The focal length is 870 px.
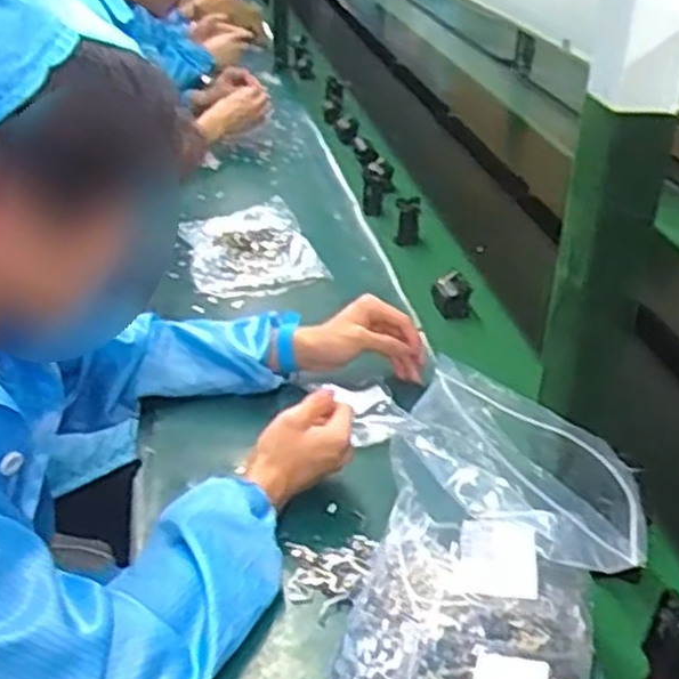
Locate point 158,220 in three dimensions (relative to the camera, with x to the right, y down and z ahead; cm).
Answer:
(-14.2, -9.2, 71.1)

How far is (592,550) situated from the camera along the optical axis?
551 millimetres

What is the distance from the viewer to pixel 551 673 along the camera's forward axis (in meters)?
0.562

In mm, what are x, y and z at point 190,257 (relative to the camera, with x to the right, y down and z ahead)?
(-216, -118, 1304)

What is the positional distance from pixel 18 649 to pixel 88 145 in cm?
33.4

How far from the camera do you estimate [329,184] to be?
1514 millimetres

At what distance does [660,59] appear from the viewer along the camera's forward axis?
0.475 m

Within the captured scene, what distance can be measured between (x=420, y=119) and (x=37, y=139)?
4.251ft

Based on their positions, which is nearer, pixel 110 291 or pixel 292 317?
pixel 110 291

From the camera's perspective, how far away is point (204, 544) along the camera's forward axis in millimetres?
689

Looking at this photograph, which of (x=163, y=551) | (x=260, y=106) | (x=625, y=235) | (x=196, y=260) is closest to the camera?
(x=625, y=235)

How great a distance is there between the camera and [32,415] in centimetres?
78.1

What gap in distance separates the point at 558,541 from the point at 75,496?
0.792 meters

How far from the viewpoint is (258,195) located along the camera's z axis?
4.967 ft

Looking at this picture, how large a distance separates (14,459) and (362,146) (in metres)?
1.168

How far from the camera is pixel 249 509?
0.704 m

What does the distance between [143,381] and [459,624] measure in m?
0.520

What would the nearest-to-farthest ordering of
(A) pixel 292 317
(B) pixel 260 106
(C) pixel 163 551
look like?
1. (C) pixel 163 551
2. (A) pixel 292 317
3. (B) pixel 260 106

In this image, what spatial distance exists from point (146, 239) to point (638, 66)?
405 mm

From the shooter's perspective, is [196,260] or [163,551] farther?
[196,260]

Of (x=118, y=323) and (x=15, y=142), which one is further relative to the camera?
(x=118, y=323)

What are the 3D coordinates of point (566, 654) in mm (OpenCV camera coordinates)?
(157, 218, 576)

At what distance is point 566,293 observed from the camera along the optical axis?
558 millimetres
